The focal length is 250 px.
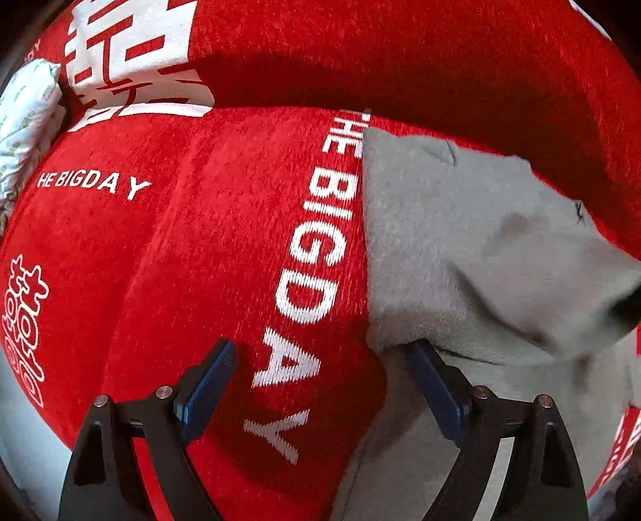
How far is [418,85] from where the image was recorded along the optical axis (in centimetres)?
17.6

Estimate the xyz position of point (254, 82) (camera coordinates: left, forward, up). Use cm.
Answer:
(7.6, 21.3, 21.5)

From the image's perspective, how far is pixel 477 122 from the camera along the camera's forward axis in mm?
188

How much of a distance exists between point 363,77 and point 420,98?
61mm

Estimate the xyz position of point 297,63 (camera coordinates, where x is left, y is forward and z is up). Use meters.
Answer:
(0.026, 0.183, 0.209)

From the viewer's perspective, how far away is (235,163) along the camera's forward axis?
0.612 ft

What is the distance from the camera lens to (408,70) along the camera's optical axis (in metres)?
0.163

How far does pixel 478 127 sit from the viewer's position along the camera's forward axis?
193 mm

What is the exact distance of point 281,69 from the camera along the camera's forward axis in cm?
19.2

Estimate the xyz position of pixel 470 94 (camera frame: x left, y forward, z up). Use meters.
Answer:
(-0.143, 0.162, 0.172)

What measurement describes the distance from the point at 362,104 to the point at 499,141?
16.0cm

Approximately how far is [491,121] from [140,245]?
35.7 centimetres

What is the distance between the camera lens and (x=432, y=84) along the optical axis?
0.170 meters

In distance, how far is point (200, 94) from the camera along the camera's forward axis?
0.773 feet

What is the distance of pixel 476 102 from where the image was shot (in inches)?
6.58
